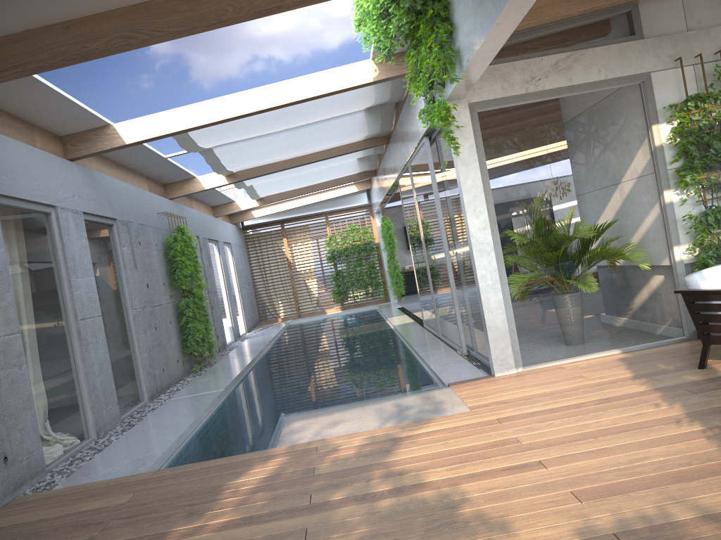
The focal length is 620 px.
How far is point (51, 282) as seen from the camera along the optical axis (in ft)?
20.5

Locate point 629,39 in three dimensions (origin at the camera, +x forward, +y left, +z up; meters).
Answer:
(6.09, -2.62, 2.25)

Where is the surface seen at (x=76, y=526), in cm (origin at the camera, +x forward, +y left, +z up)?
(394, 179, -162)

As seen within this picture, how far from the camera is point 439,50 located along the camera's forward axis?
5.18 meters

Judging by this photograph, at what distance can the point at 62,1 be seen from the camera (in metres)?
4.30

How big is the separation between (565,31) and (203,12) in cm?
352

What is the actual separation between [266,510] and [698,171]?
16.5ft

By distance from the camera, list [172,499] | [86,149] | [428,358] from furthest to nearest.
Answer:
[428,358] → [86,149] → [172,499]

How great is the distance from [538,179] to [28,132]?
5.18 m

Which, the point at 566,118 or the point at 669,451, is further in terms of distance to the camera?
the point at 566,118

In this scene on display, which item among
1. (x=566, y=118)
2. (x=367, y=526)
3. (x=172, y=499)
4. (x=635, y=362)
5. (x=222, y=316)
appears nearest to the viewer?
(x=367, y=526)

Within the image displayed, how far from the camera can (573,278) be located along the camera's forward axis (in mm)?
6118

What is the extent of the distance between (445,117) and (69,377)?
14.7 ft

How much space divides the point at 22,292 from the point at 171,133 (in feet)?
8.33

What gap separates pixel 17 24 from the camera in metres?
4.47

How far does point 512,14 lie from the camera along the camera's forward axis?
3.98 meters

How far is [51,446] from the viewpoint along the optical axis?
566 cm

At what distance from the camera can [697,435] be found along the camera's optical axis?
11.7 feet

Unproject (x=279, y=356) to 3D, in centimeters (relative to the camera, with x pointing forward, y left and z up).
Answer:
(1128, 147, -157)

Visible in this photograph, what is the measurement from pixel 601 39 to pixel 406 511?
5.02 metres

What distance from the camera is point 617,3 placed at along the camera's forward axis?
5.66 m

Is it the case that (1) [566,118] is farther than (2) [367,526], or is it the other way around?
(1) [566,118]

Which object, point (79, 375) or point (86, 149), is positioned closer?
point (79, 375)
